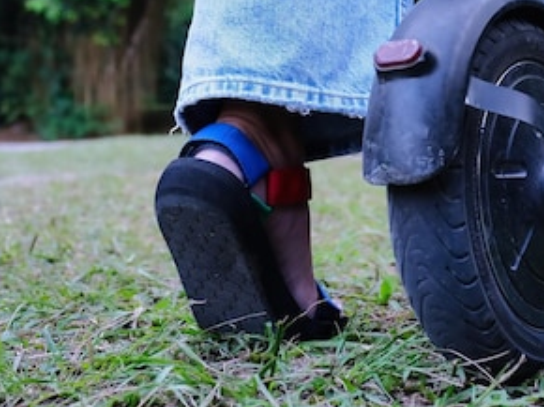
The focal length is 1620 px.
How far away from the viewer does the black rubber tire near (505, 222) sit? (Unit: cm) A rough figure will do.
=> Depth: 111 centimeters.
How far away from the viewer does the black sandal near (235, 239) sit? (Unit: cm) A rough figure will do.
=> Depth: 116 centimeters.
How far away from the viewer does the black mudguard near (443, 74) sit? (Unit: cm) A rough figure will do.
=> Depth: 109 centimeters.
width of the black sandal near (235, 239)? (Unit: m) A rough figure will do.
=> I'd say 0.11 meters.
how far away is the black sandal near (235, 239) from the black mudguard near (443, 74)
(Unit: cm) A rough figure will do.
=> I get 20 centimeters.
